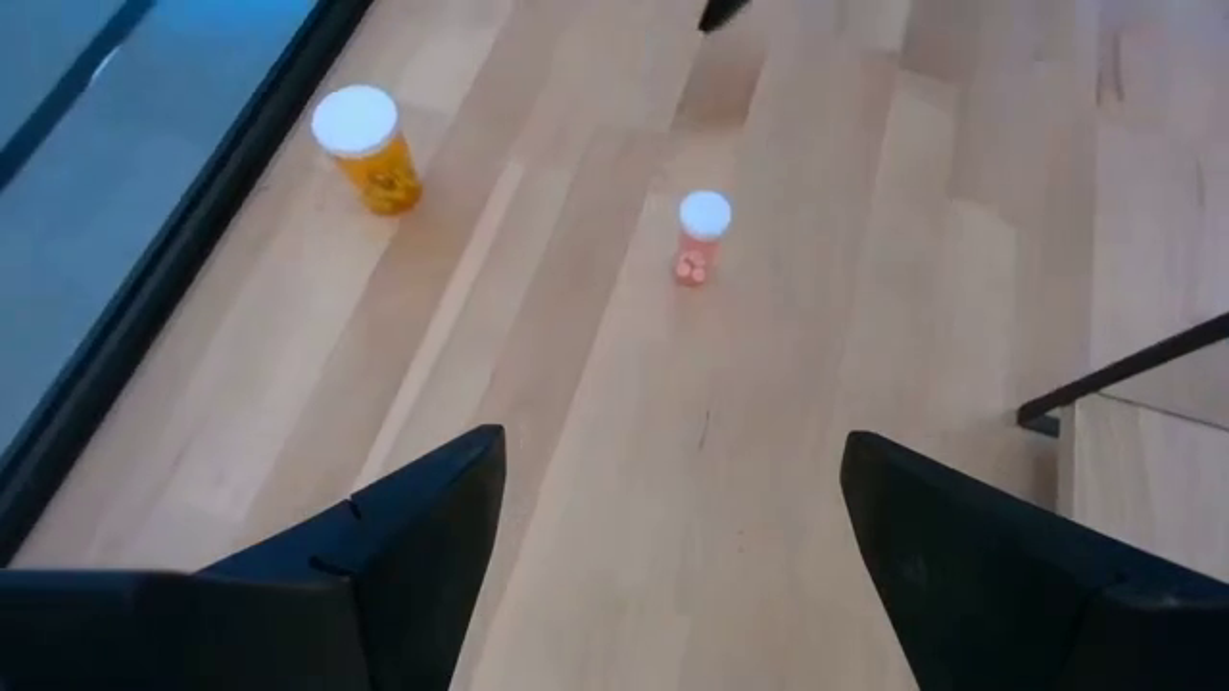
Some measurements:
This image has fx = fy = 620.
> Check whether the width of the orange bottle at (356,127) is under 2.1 inches. Answer in JSON.
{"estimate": true}
> How long is the orange bottle at (356,127) from one end to the other (inches)? Answer in JSON.
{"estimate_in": 2.9}
